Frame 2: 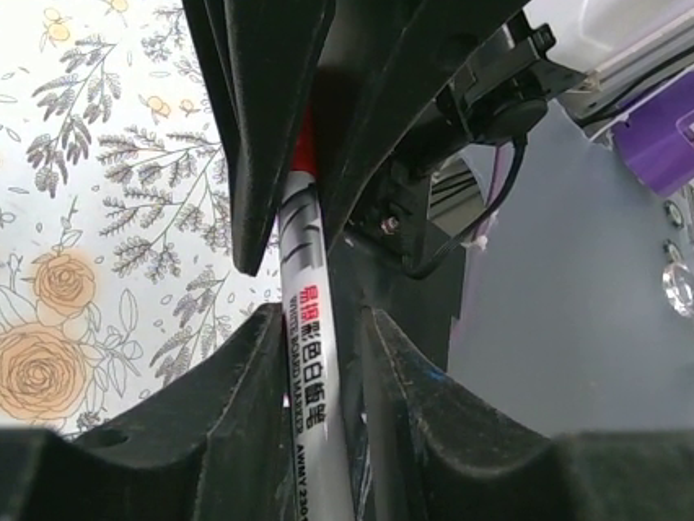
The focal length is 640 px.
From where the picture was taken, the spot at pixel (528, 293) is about 526 millimeters away.
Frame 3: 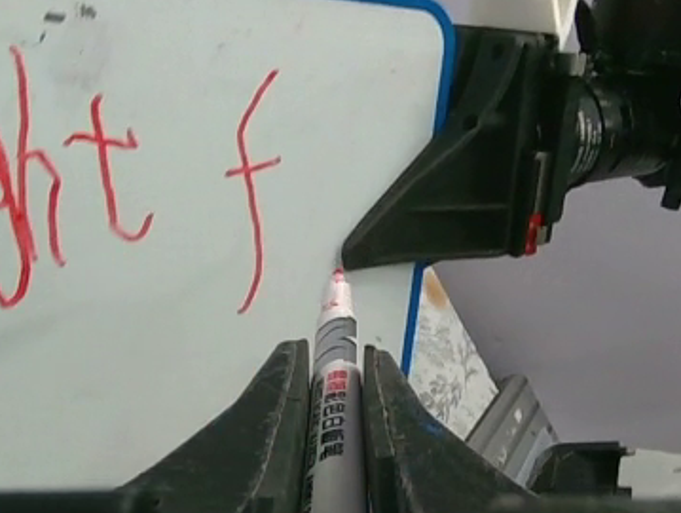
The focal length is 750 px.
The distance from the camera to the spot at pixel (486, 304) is 799 millimeters.
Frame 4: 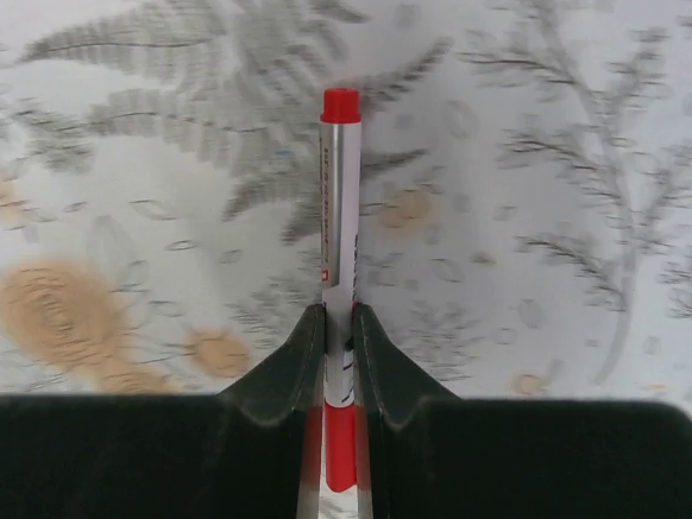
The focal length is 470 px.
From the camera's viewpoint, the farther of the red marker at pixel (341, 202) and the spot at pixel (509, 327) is the spot at pixel (509, 327).
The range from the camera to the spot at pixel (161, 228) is 142 millimeters.
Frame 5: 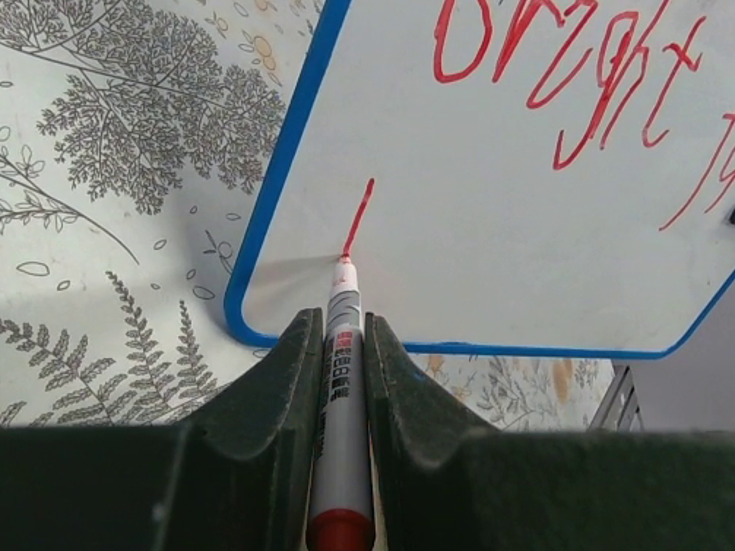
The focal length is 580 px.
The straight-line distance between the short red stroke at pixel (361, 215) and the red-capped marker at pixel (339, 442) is 119 millimeters.
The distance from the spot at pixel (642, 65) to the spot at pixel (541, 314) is 123 millimeters.
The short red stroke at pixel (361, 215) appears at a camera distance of 203 millimeters.
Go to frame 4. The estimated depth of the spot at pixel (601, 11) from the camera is 111 millimeters.
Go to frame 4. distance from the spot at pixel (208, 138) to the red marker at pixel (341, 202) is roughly 42 millimeters
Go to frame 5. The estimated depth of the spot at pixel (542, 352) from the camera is 308 millimeters.
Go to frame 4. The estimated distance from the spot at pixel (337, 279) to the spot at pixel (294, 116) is 46 millimeters.
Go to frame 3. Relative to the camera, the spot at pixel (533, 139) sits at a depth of 343 millimeters.
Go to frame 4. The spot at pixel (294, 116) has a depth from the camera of 125 millimeters.
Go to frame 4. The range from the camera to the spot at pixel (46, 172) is 135 millimeters.
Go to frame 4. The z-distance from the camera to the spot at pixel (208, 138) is 129 millimeters.
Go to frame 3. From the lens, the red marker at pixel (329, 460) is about 109 millimeters away.
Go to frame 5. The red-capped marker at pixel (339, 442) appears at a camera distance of 95 millimeters.
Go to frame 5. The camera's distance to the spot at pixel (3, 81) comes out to 155 millimeters.
